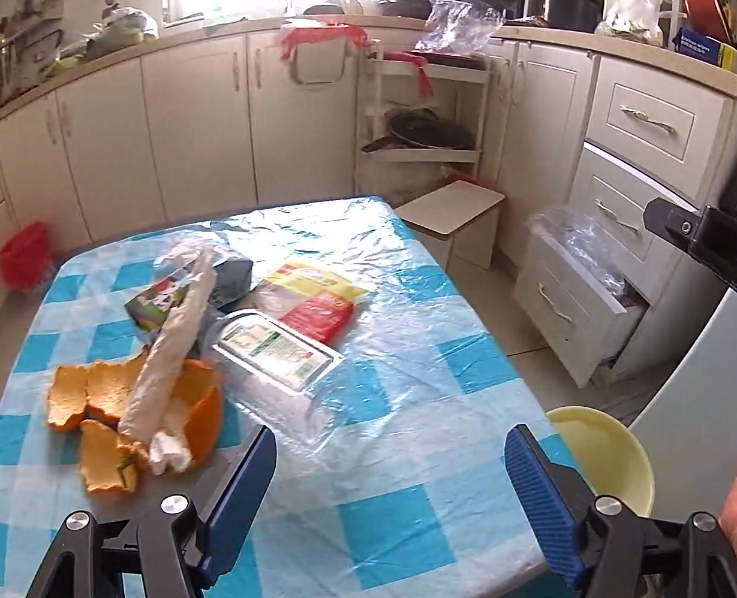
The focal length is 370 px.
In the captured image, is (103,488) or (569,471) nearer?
(569,471)

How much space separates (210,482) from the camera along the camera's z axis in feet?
0.261

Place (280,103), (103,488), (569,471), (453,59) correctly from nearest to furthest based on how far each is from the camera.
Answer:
(569,471), (103,488), (453,59), (280,103)

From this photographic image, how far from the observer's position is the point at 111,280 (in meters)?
0.377

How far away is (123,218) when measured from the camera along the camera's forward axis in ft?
3.877

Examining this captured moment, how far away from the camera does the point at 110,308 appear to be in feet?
1.107

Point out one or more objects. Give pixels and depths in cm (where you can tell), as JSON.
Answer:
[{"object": "clear plastic tray", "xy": [277, 352]}, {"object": "rolled white paper", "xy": [170, 352], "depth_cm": 22.5}, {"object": "green carton", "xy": [158, 301], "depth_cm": 26.3}, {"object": "blue-checked table", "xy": [391, 520], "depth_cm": 18.6}]

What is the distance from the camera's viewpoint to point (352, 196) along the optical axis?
137.6cm

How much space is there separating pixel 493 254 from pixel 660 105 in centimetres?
75.2

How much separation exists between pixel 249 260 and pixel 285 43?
0.962 m

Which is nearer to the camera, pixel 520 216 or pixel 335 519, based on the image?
pixel 335 519

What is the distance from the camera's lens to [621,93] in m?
0.527

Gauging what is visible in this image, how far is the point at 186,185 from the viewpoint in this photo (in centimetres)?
119.1

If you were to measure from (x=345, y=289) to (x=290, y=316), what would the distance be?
5.7cm

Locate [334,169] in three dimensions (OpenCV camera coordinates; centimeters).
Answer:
(-12.5, -47.3, 129.2)

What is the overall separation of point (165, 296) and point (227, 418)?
0.111 m

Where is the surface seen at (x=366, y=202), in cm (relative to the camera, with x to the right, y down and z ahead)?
(-0.3, -13.8, 51.9)

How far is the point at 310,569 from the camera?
0.161 meters
